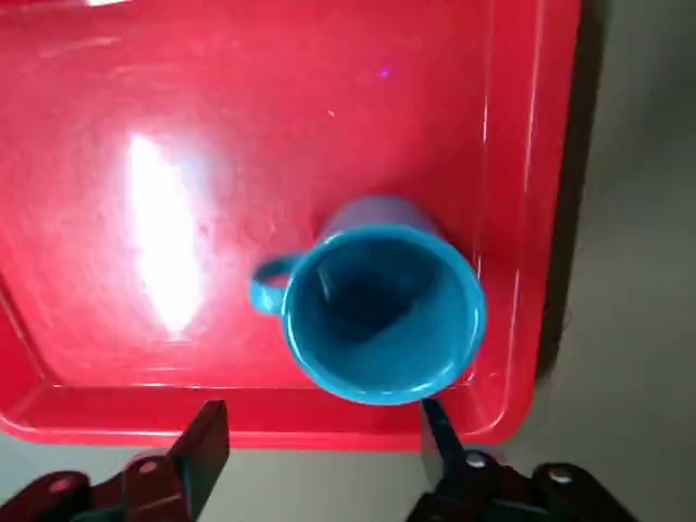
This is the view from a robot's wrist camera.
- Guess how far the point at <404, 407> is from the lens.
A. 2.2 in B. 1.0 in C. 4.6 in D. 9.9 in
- D.
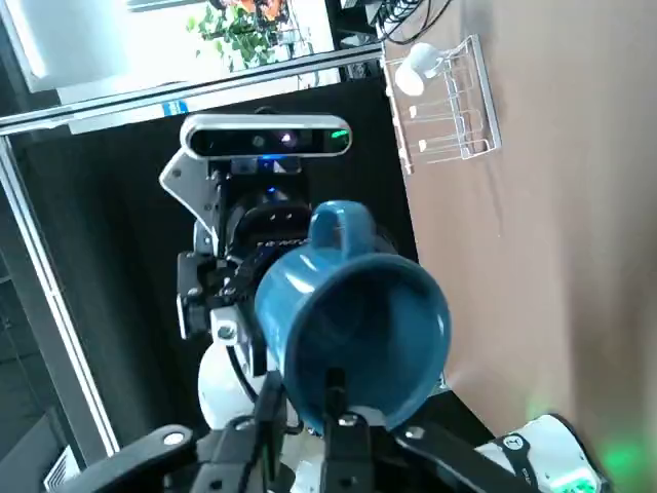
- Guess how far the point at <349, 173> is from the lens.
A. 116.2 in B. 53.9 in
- B.
